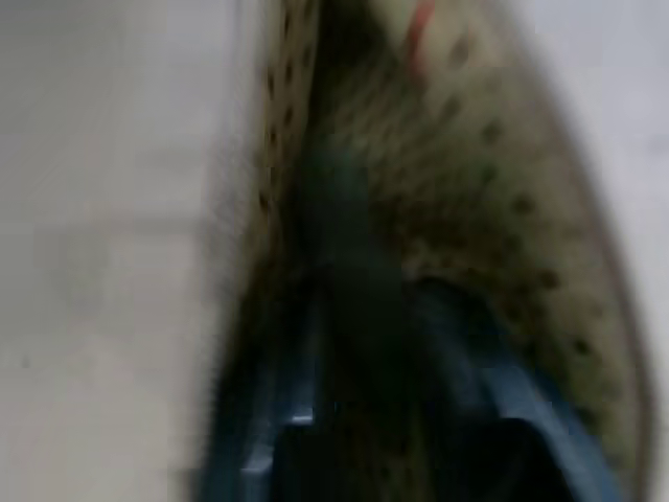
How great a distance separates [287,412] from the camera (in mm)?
56

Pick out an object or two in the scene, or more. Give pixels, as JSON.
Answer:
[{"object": "red-tipped marker", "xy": [419, 28]}]

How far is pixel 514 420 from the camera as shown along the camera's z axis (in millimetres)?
57

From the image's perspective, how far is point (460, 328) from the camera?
0.066 m

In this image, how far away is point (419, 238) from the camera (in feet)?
0.343

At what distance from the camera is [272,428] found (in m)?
0.056

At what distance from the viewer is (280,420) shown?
0.056 metres

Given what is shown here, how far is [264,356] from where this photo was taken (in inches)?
2.58

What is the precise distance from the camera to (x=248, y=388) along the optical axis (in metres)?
0.061
